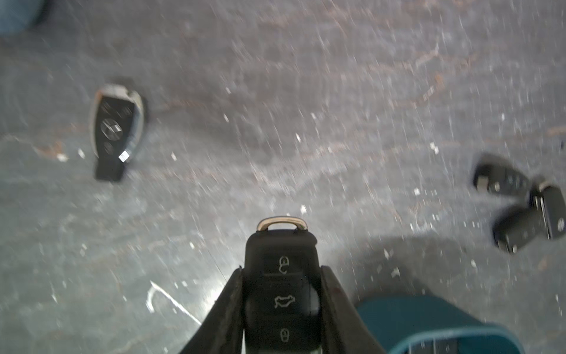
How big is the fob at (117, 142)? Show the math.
True span: about 7.6 cm
Endpoints: (117, 85), (117, 180)
Span in pixels = 180 - 85 = 95 px
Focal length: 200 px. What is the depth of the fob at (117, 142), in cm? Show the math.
Depth = focal length * true span / span in pixels = 200 * 7.6 / 95 = 16.0 cm
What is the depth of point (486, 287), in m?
0.252
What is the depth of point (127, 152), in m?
0.168
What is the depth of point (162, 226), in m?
0.182
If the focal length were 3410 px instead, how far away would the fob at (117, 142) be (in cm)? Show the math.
Depth = focal length * true span / span in pixels = 3410 * 7.6 / 95 = 272.8 cm
